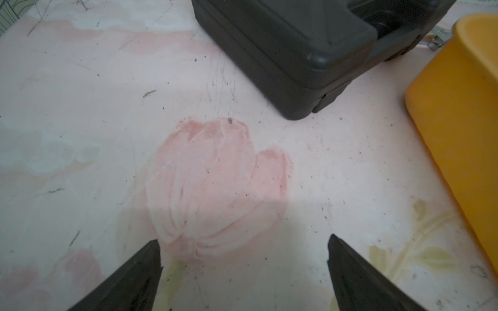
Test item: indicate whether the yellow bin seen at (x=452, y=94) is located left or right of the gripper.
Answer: Aligning the TCP with the yellow bin seen at (x=452, y=94) requires a shift to the right.
